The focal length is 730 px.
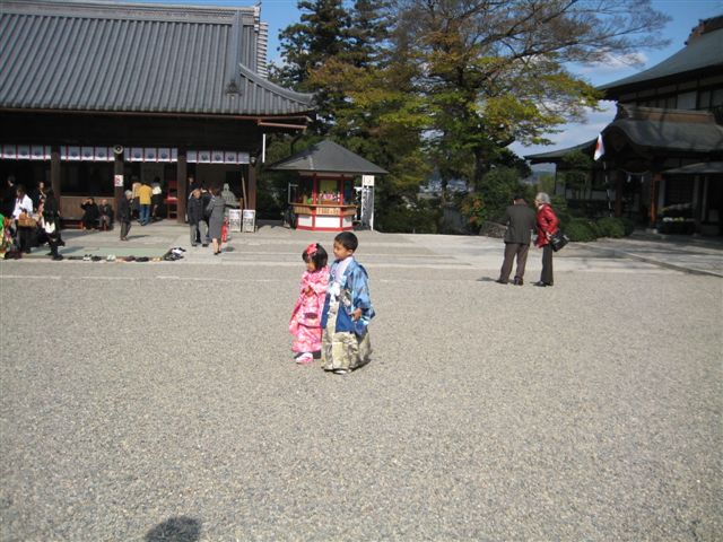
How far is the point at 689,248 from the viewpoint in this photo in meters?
21.9

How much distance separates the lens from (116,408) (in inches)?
226

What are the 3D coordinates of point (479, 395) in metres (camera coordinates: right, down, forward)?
(1.03, 1.09, 6.36)

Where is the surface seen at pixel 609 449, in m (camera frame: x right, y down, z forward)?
(1.74, 1.25, 5.12)

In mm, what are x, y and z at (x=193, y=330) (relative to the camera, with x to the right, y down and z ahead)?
(-2028, 717, 8828)

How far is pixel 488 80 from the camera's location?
28531 millimetres

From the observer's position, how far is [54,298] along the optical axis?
10.9 metres

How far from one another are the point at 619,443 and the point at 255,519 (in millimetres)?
2759

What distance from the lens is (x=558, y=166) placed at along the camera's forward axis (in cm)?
3925

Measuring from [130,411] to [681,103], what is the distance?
31393 millimetres

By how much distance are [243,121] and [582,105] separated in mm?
12621

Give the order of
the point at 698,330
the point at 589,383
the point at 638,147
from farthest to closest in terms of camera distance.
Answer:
the point at 638,147, the point at 698,330, the point at 589,383

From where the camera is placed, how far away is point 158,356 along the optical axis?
7.48 m

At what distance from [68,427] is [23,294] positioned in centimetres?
671

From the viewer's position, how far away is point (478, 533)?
12.7 feet

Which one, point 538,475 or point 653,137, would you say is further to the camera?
point 653,137

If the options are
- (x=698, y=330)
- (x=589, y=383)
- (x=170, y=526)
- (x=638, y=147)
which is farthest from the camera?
(x=638, y=147)

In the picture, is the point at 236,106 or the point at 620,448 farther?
the point at 236,106

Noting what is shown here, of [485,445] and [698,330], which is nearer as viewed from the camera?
[485,445]

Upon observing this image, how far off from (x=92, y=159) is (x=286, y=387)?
67.1 ft

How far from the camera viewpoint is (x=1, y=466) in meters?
4.54

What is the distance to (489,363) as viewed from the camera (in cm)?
757

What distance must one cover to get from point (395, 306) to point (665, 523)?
7158 millimetres
